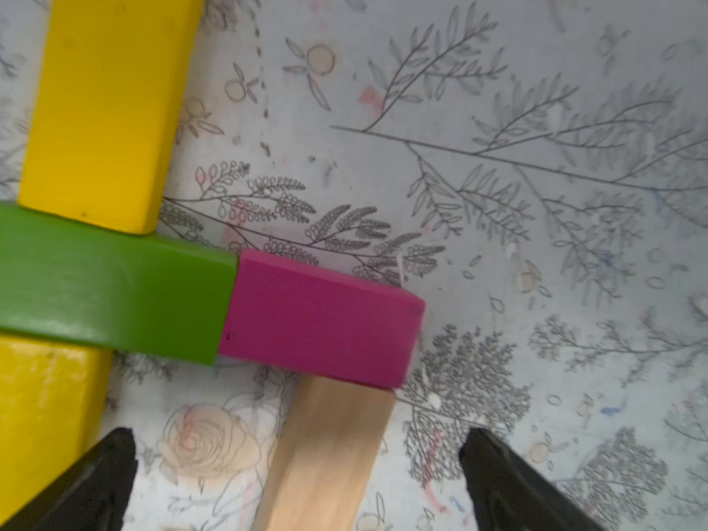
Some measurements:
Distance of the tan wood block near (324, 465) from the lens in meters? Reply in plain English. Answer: 0.115 metres or so.
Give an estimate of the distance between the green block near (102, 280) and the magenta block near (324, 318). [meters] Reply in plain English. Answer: Estimated: 0.062 metres.
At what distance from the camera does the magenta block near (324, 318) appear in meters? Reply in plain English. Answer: 0.103 metres or so.
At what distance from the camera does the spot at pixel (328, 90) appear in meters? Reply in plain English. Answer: About 0.104 metres from the camera.
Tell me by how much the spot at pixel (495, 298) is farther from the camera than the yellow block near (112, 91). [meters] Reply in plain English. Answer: Around 0.068 metres deeper.
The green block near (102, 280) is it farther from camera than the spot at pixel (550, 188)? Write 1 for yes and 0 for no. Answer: 0
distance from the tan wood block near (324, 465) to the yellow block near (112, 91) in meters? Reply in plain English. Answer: Looks like 0.119 metres.
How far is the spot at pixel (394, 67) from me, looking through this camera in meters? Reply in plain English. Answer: It's about 0.110 metres away.
